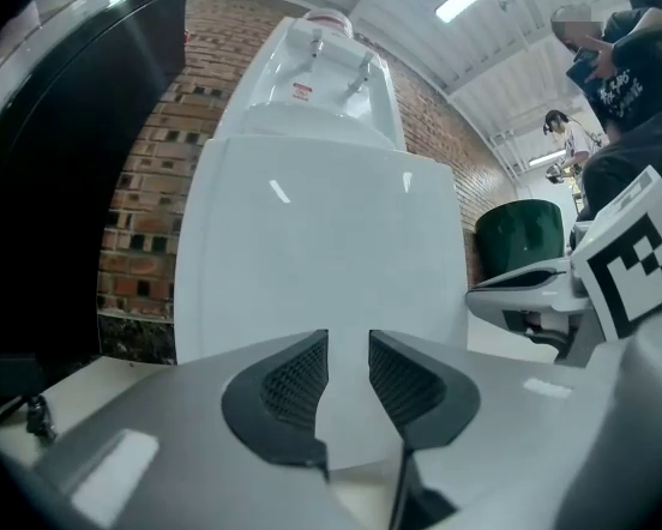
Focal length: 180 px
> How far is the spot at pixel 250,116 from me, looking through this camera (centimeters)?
Relative to the camera, the spot at pixel 250,116 sits at a depth of 16.0cm.
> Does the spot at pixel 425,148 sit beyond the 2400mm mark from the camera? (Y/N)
N
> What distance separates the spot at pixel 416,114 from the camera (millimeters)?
The distance from the camera to the spot at pixel 416,114 is 1027mm.
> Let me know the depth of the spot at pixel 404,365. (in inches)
The spot at pixel 404,365 has a depth from the camera of 3.0in.
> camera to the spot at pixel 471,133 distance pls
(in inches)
Seen from the camera, the spot at pixel 471,133 lies at a depth of 66.9in.
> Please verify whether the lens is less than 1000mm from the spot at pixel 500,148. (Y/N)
N
